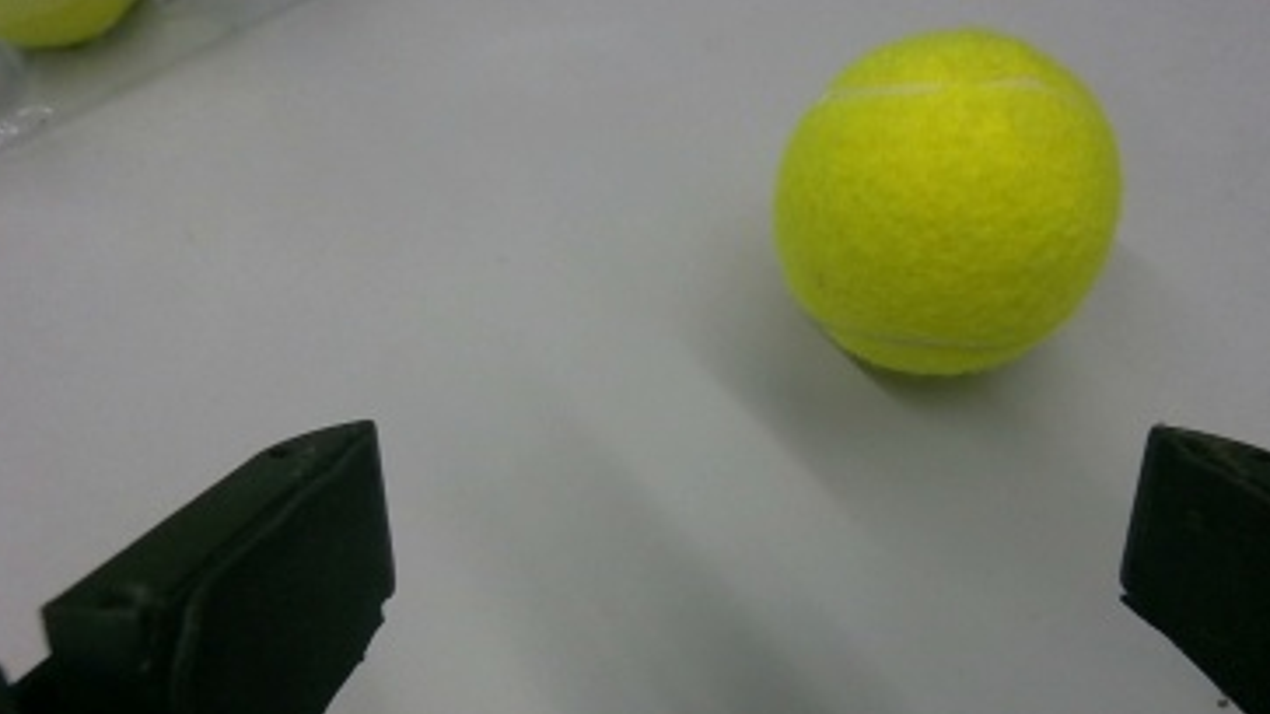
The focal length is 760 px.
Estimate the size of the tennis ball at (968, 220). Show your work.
Real size ≈ 6.0 cm
Edge pixels: (819, 98), (1073, 306)
Size in the image = √((1073 - 819)² + (306 - 98)²) = 328 px
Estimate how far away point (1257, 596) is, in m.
0.074
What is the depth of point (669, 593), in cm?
15.6
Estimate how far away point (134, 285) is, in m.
0.205
